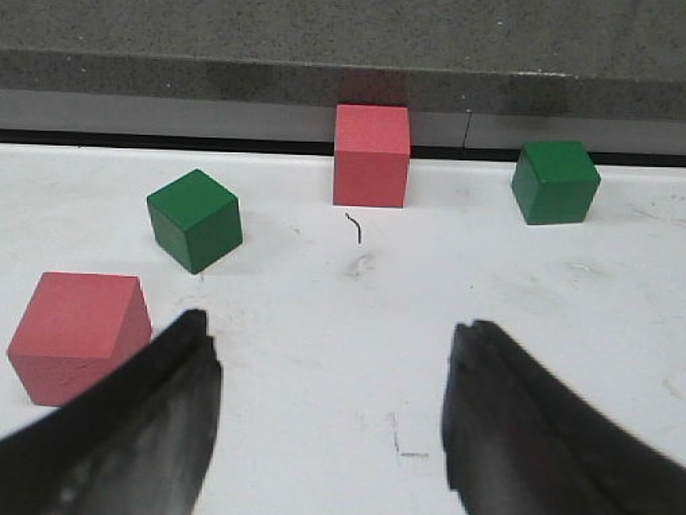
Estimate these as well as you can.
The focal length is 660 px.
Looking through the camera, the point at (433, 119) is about 57.0 centimeters away.
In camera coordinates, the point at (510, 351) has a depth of 10.2 centimeters.
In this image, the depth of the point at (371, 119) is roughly 53.0 centimeters.
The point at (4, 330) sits 46.0 centimeters from the camera.
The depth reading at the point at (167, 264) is 50.3 centimeters.
